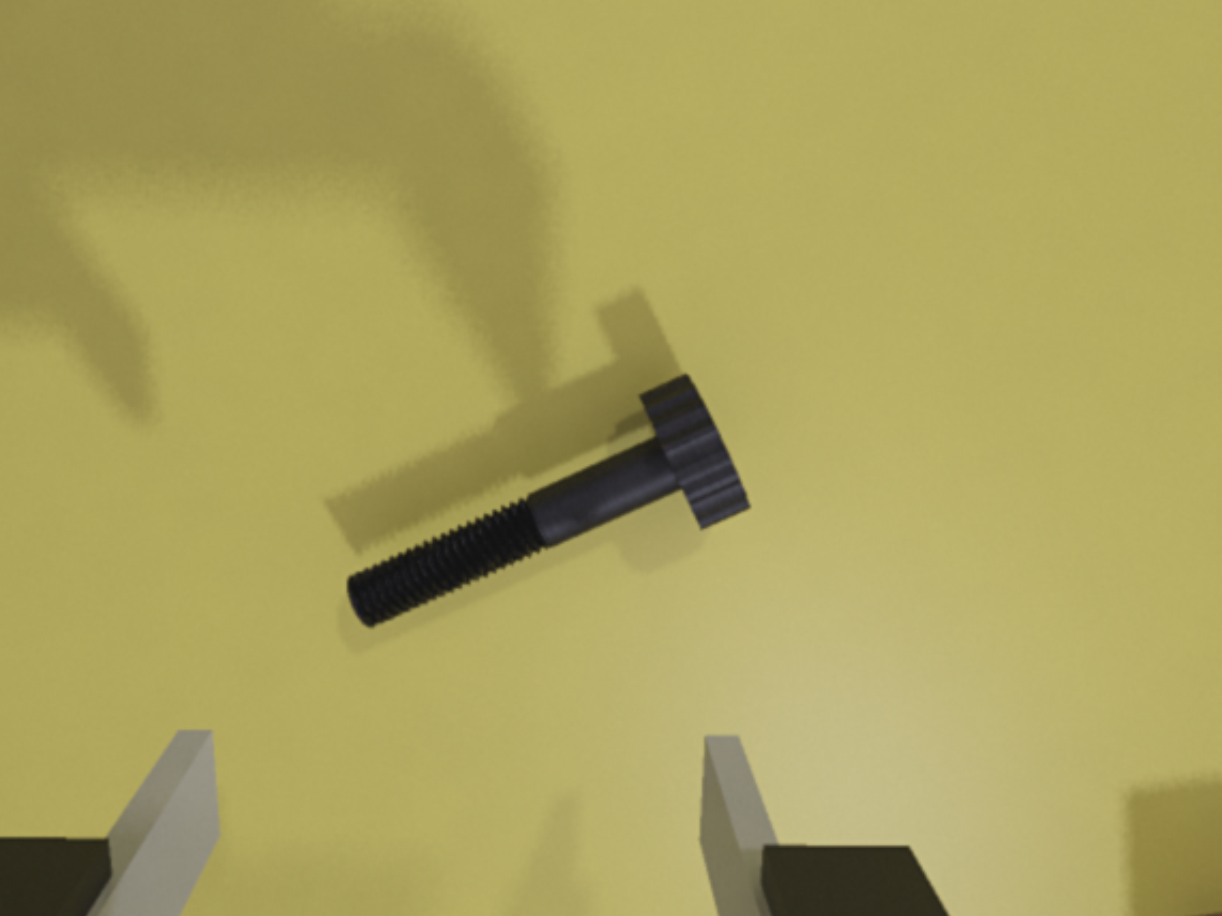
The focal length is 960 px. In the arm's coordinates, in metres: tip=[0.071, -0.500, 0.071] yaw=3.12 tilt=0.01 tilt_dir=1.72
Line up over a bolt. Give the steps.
Bolt: pixel (568, 508)
Spot straight below the gripper: (482, 604)
Error right in the picture ≈ 0.014 m
Error up in the picture ≈ 0.023 m
Picture right, in the arm's axes = (cos(yaw), sin(yaw)) = (cos(3.12), sin(3.12)) = (-1.000, 0.022)
Picture up, in the arm's axes = (-sin(yaw), cos(yaw)) = (-0.022, -1.000)
Move = error right × picture right + error up × picture up = 0.014 × (-1.000, 0.022) + 0.023 × (-0.022, -1.000) = (-0.015, -0.023) m
Goal = tip + move = (0.071, -0.500) + (-0.015, -0.023) = (0.056, -0.523) m
Distance to move = √((-0.015)² + (-0.023)²) = 0.027 m
Lined up before the move (within 0.02 m)? 0.027 ≥ 0.02, so no
